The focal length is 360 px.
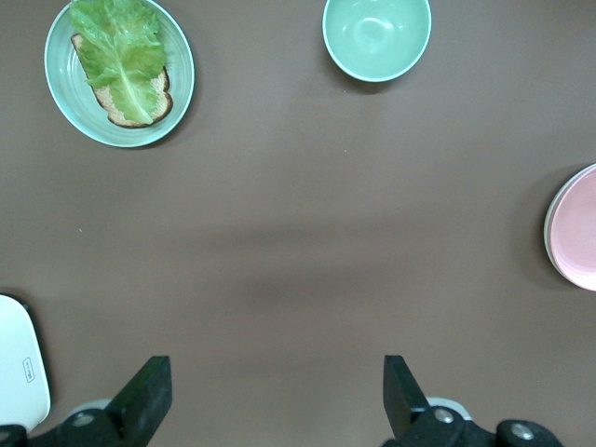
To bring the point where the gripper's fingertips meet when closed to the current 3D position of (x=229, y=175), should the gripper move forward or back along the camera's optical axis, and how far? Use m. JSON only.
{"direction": "forward", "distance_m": 0.370}

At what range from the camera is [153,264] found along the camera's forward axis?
56.1 centimetres

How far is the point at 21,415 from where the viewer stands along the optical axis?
0.54 m

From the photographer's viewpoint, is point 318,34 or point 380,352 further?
point 380,352

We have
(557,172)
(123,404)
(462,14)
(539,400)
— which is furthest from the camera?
(539,400)

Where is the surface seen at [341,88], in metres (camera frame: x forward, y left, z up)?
(0.512, -0.057, 0.197)

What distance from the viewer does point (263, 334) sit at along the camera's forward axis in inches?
22.88

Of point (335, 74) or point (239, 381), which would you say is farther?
point (239, 381)

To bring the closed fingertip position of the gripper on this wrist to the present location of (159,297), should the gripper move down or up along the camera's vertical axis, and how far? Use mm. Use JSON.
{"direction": "down", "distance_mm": 49}

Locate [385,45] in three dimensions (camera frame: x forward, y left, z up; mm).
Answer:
(487, -114, 247)

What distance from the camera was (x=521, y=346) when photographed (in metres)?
0.58

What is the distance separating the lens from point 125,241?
55.5 cm

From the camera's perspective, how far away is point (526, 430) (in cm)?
9.4

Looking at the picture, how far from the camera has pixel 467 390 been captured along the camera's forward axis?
59.8 cm

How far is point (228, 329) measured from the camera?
22.83 inches

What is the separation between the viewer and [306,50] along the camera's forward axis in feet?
1.65

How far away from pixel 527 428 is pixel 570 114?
0.58m

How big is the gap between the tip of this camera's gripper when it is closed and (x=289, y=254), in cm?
39.2

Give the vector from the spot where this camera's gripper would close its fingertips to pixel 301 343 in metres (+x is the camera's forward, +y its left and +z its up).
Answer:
(0.419, -0.011, -0.125)

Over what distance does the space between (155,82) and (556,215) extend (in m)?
0.59

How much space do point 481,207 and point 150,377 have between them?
1.747 ft

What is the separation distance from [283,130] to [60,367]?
53.4 centimetres

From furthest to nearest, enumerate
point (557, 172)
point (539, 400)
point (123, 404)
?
point (539, 400) → point (557, 172) → point (123, 404)

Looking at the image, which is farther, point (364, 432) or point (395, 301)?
point (364, 432)

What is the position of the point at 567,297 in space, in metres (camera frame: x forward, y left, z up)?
(0.567, -0.423, -0.111)

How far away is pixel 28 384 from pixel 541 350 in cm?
81.5

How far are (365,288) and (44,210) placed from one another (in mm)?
508
